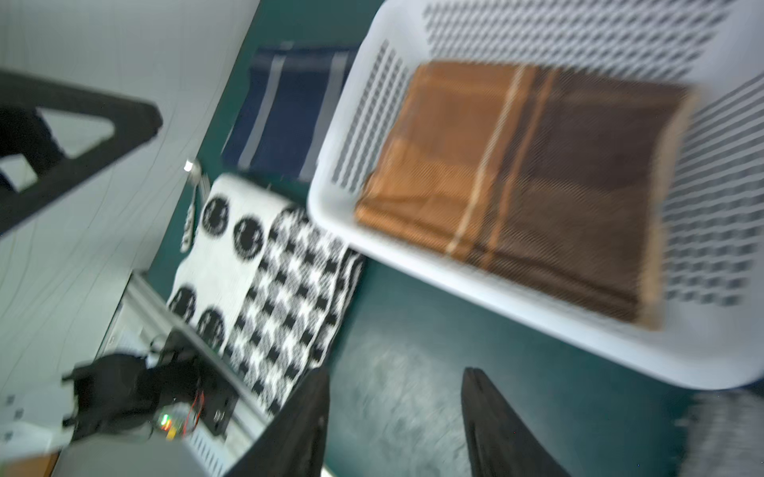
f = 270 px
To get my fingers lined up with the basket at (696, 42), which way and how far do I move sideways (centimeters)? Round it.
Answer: Right: 26 centimeters
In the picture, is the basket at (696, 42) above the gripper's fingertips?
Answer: Yes
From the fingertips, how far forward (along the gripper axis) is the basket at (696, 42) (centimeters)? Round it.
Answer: About 21 centimeters
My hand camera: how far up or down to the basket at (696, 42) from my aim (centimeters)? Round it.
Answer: Up: 12 centimeters
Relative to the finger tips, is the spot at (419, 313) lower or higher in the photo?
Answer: Higher
